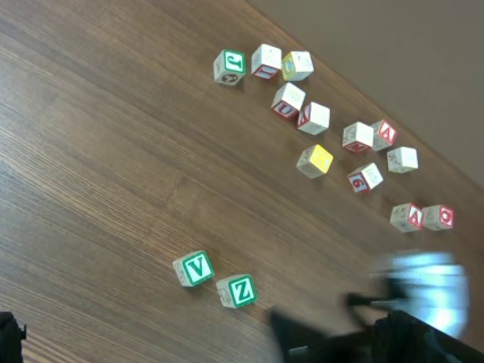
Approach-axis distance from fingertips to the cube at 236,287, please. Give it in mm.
252
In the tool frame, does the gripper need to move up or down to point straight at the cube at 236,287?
down
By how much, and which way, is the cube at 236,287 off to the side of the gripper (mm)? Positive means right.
37
